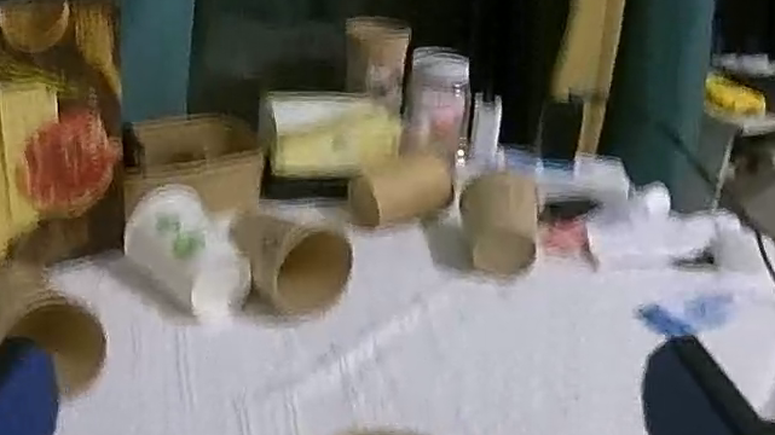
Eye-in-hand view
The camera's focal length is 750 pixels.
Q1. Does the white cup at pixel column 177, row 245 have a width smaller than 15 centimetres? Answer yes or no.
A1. yes

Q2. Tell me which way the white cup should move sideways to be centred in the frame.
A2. right

